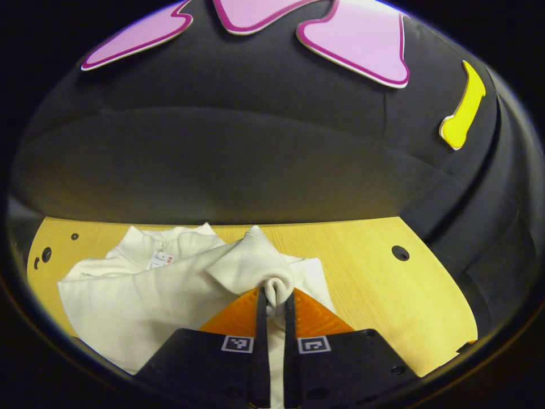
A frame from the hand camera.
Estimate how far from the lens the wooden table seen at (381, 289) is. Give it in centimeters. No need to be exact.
Approx. 25 cm.
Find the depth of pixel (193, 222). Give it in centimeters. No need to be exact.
Approx. 30 cm.
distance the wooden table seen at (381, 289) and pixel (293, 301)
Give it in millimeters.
Approx. 250 mm.
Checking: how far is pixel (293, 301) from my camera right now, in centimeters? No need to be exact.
Approx. 11 cm.
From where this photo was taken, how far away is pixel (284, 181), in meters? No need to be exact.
Approx. 0.25 m.
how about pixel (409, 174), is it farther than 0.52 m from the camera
No.
